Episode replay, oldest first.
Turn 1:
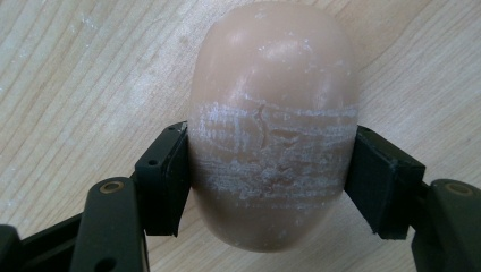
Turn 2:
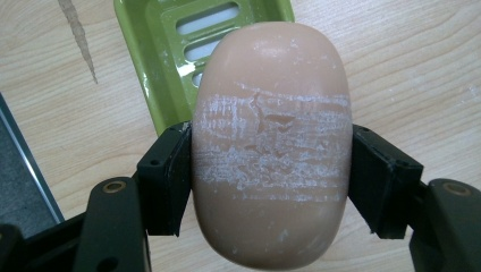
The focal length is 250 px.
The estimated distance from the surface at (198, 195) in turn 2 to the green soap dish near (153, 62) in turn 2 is 0.097 m.
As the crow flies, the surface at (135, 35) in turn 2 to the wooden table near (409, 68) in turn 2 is 0.172 m.
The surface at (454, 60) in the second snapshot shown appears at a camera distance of 0.160 m.
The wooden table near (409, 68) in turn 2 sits 0.162 m from the camera.
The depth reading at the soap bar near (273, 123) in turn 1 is 0.063 m.
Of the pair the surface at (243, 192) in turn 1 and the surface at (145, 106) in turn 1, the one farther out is the surface at (145, 106) in turn 1.
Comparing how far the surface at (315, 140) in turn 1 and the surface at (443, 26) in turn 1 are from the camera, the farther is the surface at (443, 26) in turn 1.
